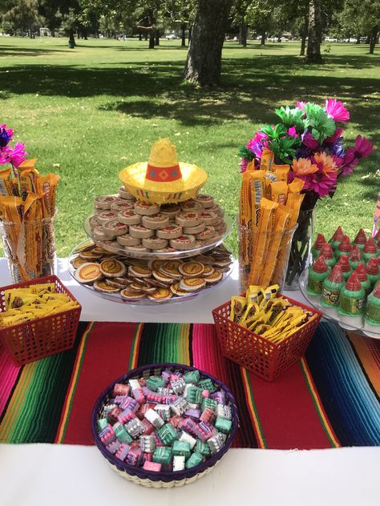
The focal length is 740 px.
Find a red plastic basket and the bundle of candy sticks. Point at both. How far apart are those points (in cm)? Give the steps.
Red plastic basket: pixel (261, 346), depth: about 142.0 cm
Bundle of candy sticks: pixel (268, 219), depth: about 153.2 cm
Offset across the image: about 24.8 cm
Depth offset = 153.2 - 142.0 = 11.2 cm
Straight-line distance = sqrt(offset across the image^2 + depth offset^2) = sqrt(24.8^2 + 11.2^2) = 27.2 cm
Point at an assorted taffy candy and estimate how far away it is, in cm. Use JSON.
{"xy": [166, 421], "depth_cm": 127.3}
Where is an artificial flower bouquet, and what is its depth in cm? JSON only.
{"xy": [308, 161], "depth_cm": 159.9}
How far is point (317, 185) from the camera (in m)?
1.63
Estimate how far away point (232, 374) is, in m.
1.48
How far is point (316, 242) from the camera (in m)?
1.73
